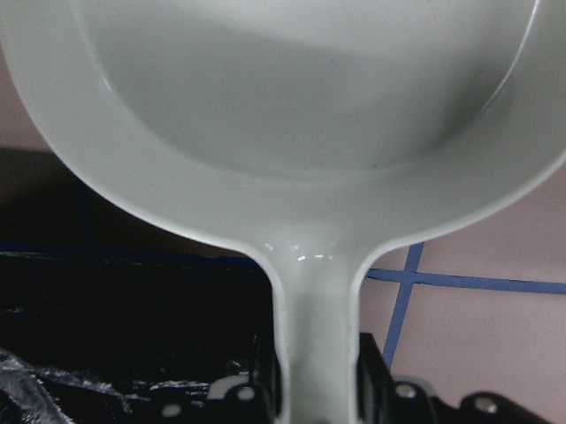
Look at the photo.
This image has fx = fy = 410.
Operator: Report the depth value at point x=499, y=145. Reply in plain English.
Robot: Looks like 16.8 cm.
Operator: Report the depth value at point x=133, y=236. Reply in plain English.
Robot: Looks like 29.9 cm.
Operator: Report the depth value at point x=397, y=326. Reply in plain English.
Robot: Looks like 33.1 cm.
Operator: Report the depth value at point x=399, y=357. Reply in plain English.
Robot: Looks like 34.4 cm.
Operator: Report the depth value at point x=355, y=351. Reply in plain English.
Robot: Looks like 14.1 cm.
